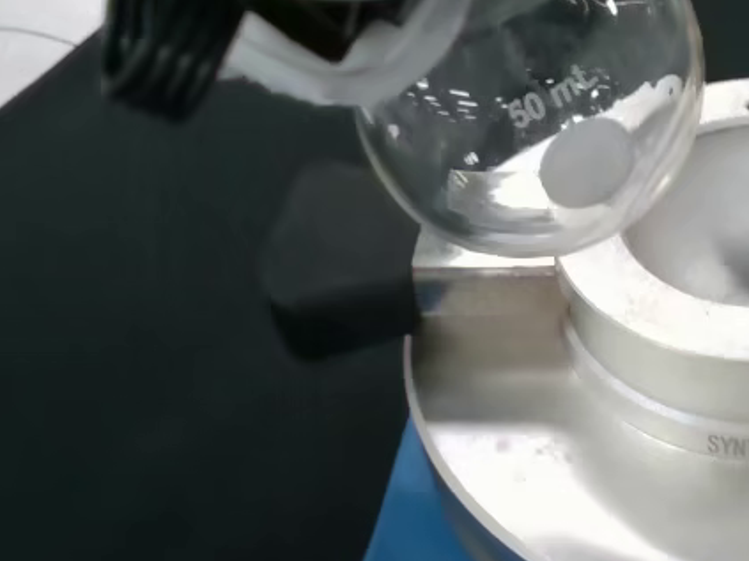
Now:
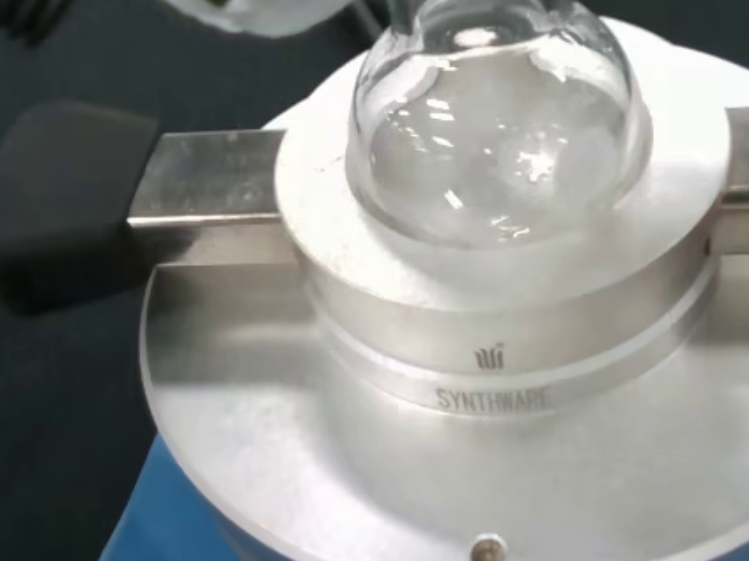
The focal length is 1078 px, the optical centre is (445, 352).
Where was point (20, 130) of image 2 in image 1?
[301, 185]
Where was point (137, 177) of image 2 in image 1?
[415, 234]
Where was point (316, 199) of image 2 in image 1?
[595, 254]
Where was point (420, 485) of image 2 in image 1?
[695, 525]
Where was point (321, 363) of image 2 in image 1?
[583, 407]
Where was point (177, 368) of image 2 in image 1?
[446, 408]
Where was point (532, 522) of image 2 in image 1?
out of view
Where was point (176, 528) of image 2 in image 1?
[424, 555]
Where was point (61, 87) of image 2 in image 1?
[234, 130]
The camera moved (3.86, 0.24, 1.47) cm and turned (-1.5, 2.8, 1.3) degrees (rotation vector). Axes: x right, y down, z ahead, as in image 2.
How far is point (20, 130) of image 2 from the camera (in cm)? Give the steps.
In image 1: (301, 185)
Lens distortion: small
Without the rotation = (301, 185) rotated by (1.5, -2.8, -1.3) degrees = (242, 158)
Shift in x = 242 - 20 = 222 px
Pixels from centre = 242 - 445 = -203 px
Depth = (focal length * move right - pixels from centre * move ahead) / shift = (1078 * 3.86 - (-203) * 1.47) / 222 = (4161.08 - (-298.41)) / 222 = 4459.49 / 222 = 20.1 cm
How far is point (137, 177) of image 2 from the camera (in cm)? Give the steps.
In image 1: (415, 234)
Lens distortion: small
Without the rotation = (415, 234) rotated by (1.5, -2.8, -1.3) degrees = (359, 206)
Shift in x = 359 - 137 = 222 px
Pixels from centre = 359 - 445 = -86 px
Depth = (focal length * move right - pixels from centre * move ahead) / shift = (1078 * 3.86 - (-86) * 1.47) / 222 = (4161.08 - (-126.42)) / 222 = 4287.5 / 222 = 19.3 cm
